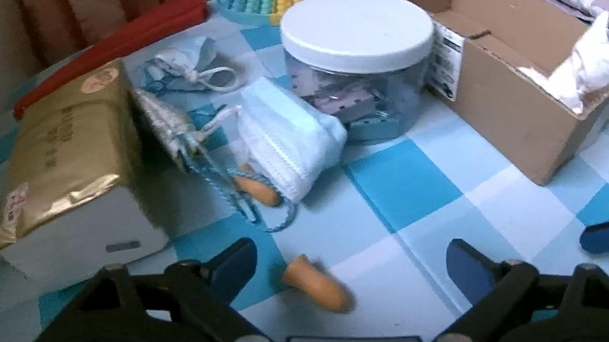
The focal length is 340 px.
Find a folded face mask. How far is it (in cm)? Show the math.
Pixel: (288, 143)
Edge pixels: (251, 165), (309, 104)
Span in the image = √((309 − 251)² + (165 − 104)²) = 84 px
Actual span ≈ 4.9 cm
Distance from the camera = focal length × actual span / span in the image = 340 × 4.9 / 84 = 19.8 cm
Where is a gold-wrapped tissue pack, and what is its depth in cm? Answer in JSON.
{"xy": [67, 152], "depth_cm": 13.6}
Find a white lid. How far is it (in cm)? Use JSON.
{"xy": [357, 34], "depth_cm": 19.2}
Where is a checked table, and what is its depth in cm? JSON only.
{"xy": [403, 184], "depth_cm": 20.7}
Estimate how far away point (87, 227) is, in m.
0.128
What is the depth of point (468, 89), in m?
0.228
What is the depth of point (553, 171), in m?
0.196
